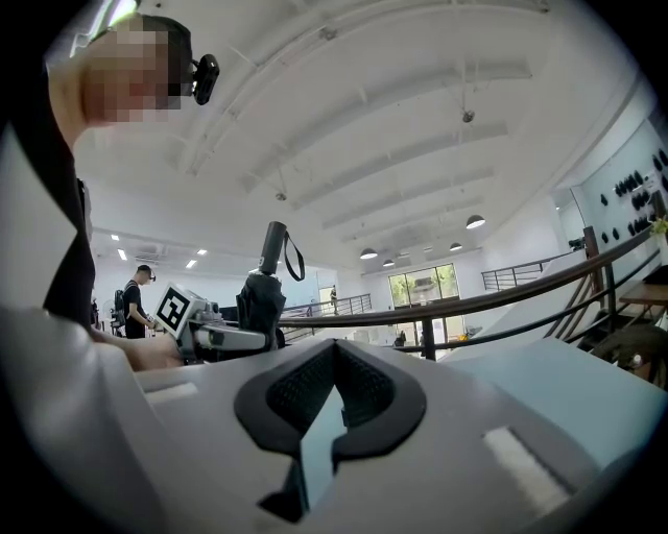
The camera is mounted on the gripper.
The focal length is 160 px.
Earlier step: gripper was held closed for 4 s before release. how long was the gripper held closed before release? It was held closed for 4 s.
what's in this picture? A wrist or hand-held gripper camera view of a bright white room, with a person on the left holding another gripper device next to a folded black umbrella.
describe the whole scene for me It's a fisheye view from a gripper, with its dark jaws in front and a person in a dark cap at the left. A second gripper device with a black and white marker is next to a folded black umbrella, and another person stands further back. Behind them is a large white room with pendant lamps, curved railings and tall windows at the far end.
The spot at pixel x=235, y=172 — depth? Estimated at 2.54 m.
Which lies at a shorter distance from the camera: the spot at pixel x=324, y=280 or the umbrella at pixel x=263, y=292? I'd say the umbrella at pixel x=263, y=292.
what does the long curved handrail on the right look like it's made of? Wood, by the look of it
